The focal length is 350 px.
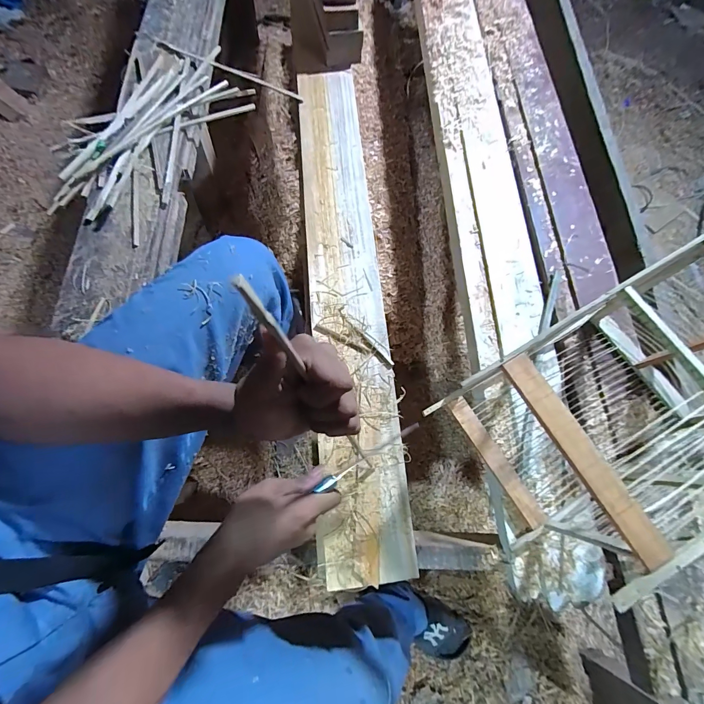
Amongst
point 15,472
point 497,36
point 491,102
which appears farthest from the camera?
point 497,36

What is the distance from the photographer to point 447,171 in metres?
0.732

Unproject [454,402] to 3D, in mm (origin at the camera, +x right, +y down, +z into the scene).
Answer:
(159, 79, 551)

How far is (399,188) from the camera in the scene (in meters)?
0.981

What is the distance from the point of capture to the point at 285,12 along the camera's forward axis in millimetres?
1755

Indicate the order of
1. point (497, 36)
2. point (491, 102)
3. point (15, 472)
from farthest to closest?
point (497, 36)
point (491, 102)
point (15, 472)

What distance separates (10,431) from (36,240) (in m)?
1.147

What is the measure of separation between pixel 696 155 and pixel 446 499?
208.5 cm

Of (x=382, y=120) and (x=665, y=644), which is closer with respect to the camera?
(x=665, y=644)

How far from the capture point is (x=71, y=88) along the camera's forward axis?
1343 millimetres

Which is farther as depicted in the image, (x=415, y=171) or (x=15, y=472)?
(x=415, y=171)

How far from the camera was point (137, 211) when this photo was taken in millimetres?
600

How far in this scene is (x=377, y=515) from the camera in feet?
1.471

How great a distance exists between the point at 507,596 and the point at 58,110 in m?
2.235

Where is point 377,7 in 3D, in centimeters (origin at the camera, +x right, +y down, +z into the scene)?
(9.3, -125.3, 129.1)

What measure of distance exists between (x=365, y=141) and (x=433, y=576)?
118.5cm

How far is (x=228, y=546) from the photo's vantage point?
341 millimetres

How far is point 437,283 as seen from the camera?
109.3 centimetres

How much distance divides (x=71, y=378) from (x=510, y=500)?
54.8 centimetres

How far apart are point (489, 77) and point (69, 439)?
104.3 centimetres

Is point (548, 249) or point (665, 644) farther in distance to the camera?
point (548, 249)

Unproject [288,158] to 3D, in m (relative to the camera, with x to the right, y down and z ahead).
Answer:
(-0.201, -0.614, 1.124)

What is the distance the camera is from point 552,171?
71.6cm
